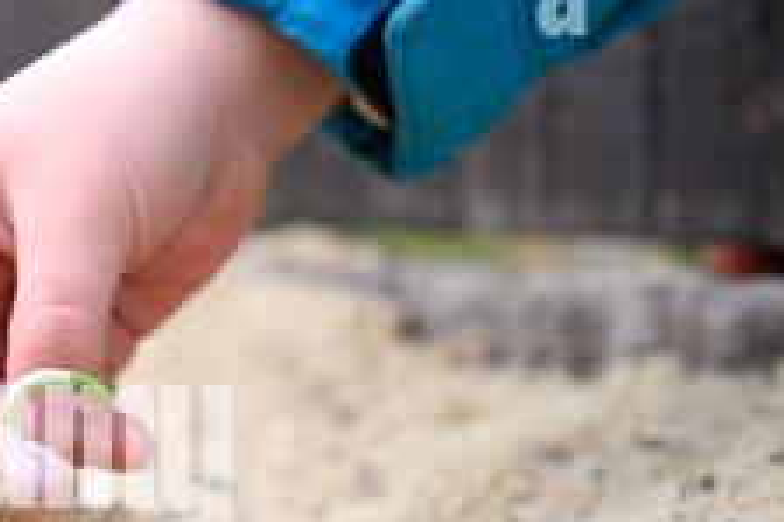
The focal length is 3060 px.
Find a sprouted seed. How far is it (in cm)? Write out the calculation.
Pixel: (33, 457)
Endpoints: (22, 506), (54, 369)
Size in the image = √((54 − 22)² + (506 − 369)²) = 141 px
Real size ≈ 2.3 cm
Distance from the camera = focal length × real size ÷ size in the image = 3060 × 2.3 ÷ 141 = 49.9 cm
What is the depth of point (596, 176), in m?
0.735
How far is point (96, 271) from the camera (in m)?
0.527
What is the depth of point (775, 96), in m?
0.684
